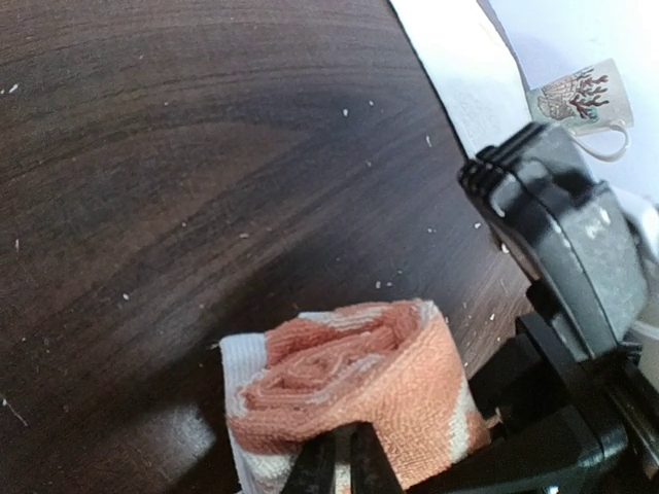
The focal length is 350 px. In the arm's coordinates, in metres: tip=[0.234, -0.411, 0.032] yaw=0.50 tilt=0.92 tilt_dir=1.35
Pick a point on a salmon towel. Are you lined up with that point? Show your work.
Salmon towel: pixel (381, 364)
Where the gripper would land if lowered straight down: (294, 419)
Offset right in the picture ≈ 0.000 m
Offset up in the picture ≈ 0.023 m
Picture right, in the arm's axes = (cos(yaw), sin(yaw)) = (cos(0.50), sin(0.50)) = (0.878, 0.479)
Picture up, in the arm's axes = (-sin(yaw), cos(yaw)) = (-0.479, 0.878)
Move = offset right · picture right + offset up · picture up = 0.000 · (0.878, 0.479) + 0.023 · (-0.479, 0.878) = (-0.011, 0.020) m
Target = tip + move = (0.234, -0.411) + (-0.011, 0.020) = (0.223, -0.391) m
Length of the move = √((-0.011)² + 0.020²) = 0.023 m
Lined up (within 0.02 m)? 0.023 ≥ 0.02, so no
